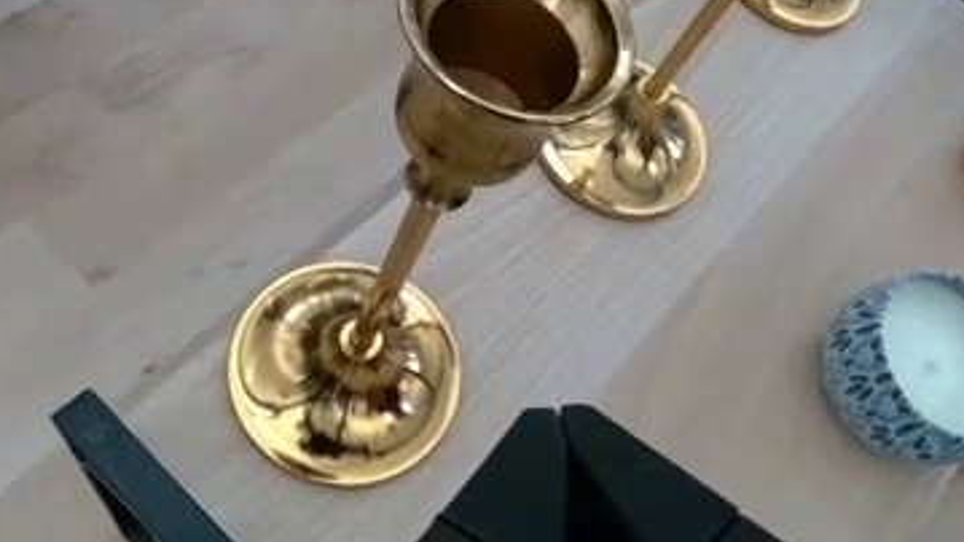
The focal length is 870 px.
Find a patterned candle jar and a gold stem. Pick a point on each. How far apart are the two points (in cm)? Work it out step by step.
Patterned candle jar: at (930, 366), depth: about 27.7 cm
Gold stem: at (704, 22), depth: about 25.8 cm
Difference across the image: about 13.0 cm
Depth difference = 27.7 - 25.8 = 1.9 cm
Total distance = sqrt(difference across the image^2 + depth difference^2) = sqrt(13.0^2 + 1.9^2) = 13.1 cm
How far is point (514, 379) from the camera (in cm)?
27.1
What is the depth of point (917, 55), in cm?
38.4
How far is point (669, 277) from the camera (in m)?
0.30
